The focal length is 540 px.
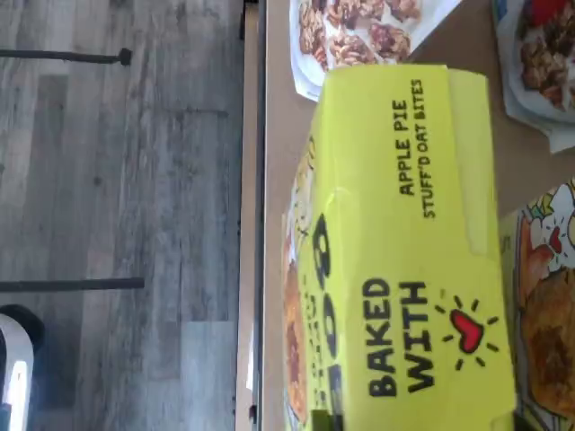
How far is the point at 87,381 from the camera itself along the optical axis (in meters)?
0.93

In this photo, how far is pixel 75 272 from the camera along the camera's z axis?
976 millimetres

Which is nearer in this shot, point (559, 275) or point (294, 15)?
point (559, 275)

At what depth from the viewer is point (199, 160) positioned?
3.497ft

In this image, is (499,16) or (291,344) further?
(499,16)

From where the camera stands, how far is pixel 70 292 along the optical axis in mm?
966

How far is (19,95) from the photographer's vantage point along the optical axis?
1.06 metres

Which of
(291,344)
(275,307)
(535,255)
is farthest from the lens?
(275,307)

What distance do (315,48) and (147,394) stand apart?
0.79 metres

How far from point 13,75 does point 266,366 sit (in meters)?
1.03

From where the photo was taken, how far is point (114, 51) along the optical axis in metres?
1.11

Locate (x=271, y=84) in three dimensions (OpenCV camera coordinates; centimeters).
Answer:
(-1.4, -8.4, 32.4)

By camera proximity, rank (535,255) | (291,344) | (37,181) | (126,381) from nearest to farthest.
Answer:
(291,344)
(535,255)
(126,381)
(37,181)

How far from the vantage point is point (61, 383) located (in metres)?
0.92

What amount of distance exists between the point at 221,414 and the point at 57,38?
80.7cm

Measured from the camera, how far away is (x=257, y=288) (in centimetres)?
31.2

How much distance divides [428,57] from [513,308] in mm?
164

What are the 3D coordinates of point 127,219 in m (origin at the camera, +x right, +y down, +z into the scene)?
(-0.314, -0.011, 1.015)

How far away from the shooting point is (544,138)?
0.34 m

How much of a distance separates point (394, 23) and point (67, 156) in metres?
0.93

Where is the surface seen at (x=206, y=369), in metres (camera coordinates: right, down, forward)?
(-0.157, 0.254, 0.956)

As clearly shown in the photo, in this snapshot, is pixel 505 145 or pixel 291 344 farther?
pixel 505 145

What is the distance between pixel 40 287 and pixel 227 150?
42.4 centimetres
